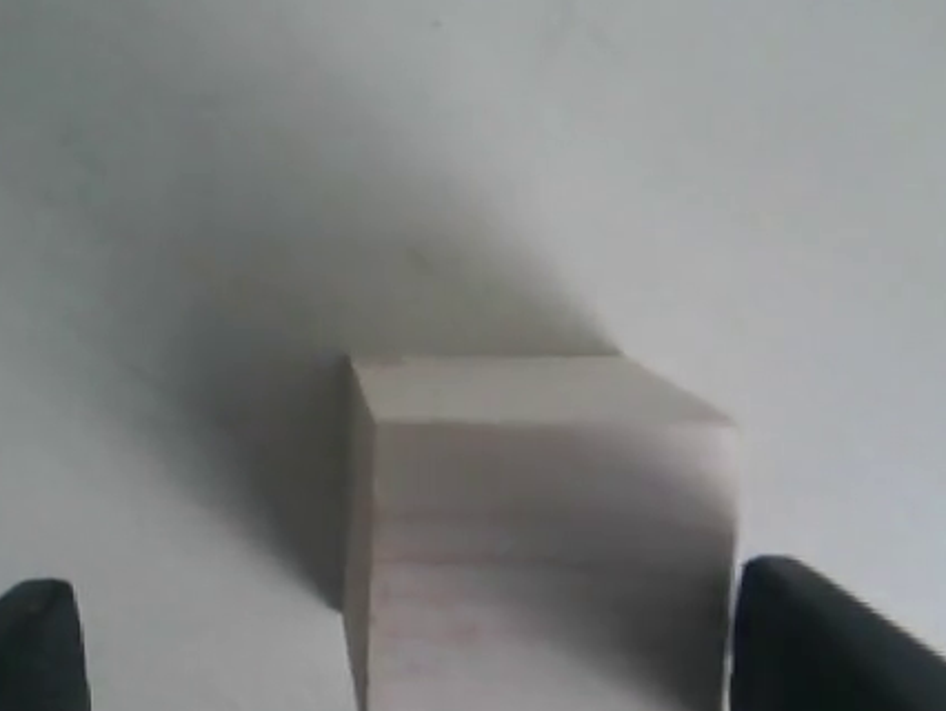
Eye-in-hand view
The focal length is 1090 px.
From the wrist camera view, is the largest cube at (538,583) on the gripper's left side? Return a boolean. false
